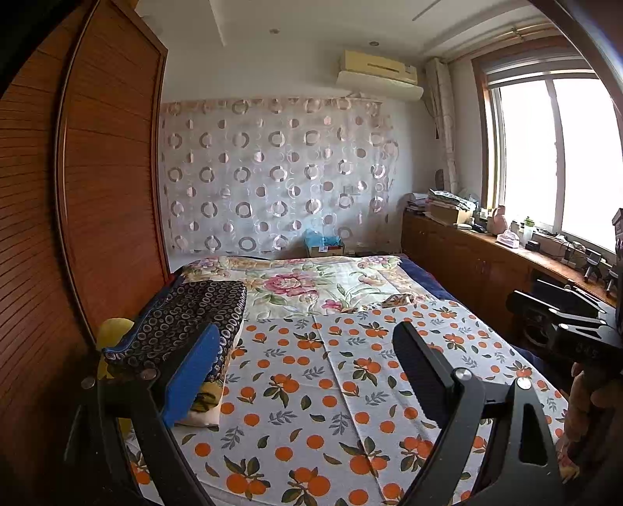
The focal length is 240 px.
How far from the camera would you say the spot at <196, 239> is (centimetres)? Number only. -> 194
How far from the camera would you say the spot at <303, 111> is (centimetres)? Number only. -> 174
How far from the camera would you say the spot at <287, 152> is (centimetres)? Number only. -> 184
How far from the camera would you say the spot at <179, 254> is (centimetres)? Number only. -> 194
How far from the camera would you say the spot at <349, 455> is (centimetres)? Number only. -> 20
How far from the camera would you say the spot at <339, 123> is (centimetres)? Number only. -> 181
